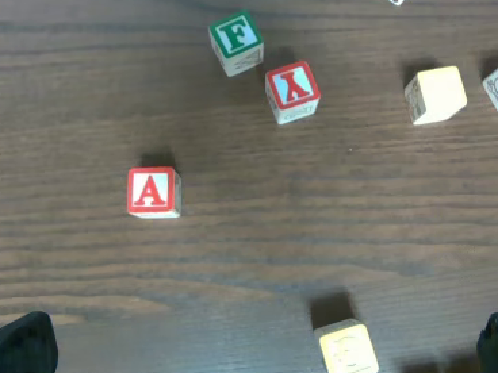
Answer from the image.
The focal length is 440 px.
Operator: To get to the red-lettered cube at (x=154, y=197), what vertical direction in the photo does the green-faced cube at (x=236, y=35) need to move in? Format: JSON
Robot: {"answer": "down"}
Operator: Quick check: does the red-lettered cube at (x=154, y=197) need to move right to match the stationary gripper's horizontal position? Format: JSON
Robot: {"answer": true}
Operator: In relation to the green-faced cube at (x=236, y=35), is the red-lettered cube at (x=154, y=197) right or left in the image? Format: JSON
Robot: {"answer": "left"}
